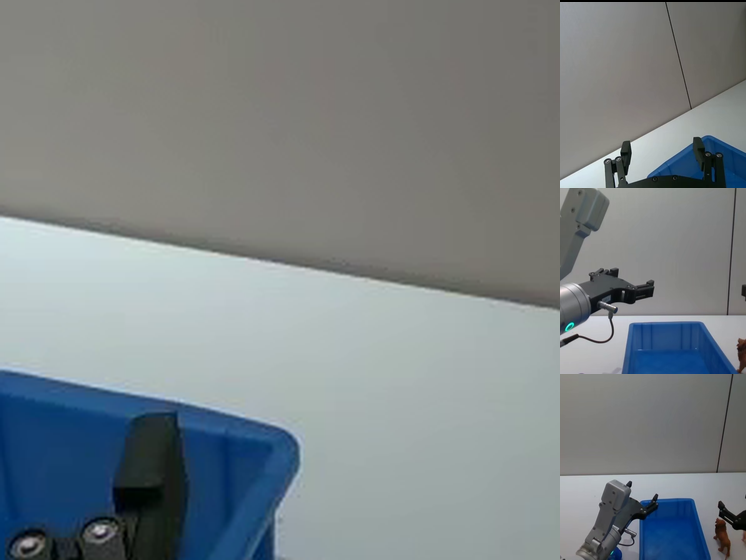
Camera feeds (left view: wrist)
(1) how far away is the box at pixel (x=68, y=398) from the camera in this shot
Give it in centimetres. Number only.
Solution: 39.0
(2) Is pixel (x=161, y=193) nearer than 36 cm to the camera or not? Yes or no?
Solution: No
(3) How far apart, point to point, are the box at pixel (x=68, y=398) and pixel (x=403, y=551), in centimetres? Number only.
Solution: 14.9
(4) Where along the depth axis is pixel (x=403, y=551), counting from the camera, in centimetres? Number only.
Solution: 41.4
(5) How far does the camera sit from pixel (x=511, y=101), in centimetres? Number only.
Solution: 52.7
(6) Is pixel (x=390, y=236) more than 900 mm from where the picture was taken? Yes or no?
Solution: No
